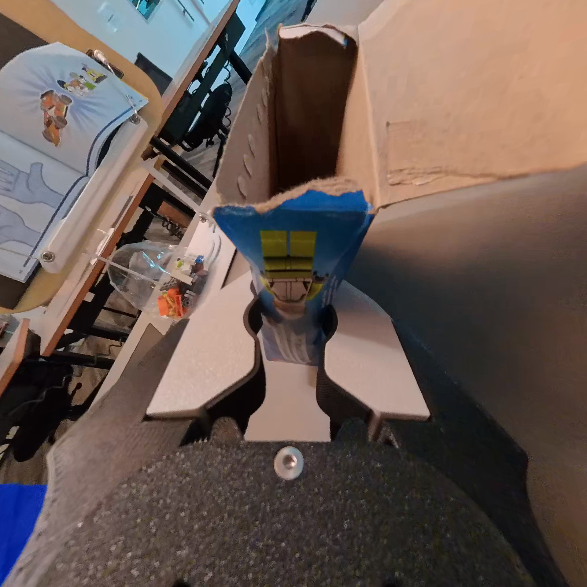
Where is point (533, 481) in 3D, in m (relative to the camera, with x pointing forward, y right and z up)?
(0.116, 0.113, -0.088)

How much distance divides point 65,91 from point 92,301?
58.02 inches

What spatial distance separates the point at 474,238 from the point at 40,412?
232.2 centimetres

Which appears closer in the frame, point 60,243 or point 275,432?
point 275,432

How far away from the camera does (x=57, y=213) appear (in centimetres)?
26.9

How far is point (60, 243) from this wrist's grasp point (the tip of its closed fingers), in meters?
0.282

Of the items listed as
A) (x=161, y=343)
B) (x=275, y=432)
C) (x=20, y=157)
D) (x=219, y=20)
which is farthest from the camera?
(x=219, y=20)

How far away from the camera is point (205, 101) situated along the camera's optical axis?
84.61 inches

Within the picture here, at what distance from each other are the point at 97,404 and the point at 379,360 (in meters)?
0.078

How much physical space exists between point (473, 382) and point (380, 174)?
0.141 meters

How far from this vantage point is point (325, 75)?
120 mm

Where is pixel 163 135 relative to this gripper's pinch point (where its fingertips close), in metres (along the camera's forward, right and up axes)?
(1.360, -0.793, 0.955)

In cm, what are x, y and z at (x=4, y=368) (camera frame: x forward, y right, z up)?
(123.1, -144.6, -37.7)

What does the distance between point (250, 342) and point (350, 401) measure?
0.118 feet

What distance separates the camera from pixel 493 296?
0.504ft

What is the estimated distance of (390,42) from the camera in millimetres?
84

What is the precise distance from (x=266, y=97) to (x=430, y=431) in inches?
5.61

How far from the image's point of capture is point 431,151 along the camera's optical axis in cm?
6.0

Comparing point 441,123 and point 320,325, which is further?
point 320,325

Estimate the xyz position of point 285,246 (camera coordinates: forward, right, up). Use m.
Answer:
(0.069, -0.002, 0.013)

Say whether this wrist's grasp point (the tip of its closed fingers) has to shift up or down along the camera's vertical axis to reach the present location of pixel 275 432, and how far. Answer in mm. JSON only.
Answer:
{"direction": "down", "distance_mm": 128}

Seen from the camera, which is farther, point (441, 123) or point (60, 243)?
point (60, 243)

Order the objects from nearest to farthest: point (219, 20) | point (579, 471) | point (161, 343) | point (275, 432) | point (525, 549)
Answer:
point (525, 549), point (161, 343), point (579, 471), point (275, 432), point (219, 20)

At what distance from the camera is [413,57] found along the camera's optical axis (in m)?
0.073

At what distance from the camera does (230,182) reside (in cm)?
7.5

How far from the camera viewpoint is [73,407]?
1.810 metres

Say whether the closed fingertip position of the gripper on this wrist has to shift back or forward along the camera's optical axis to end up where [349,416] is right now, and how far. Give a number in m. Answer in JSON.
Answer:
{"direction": "back", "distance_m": 0.075}
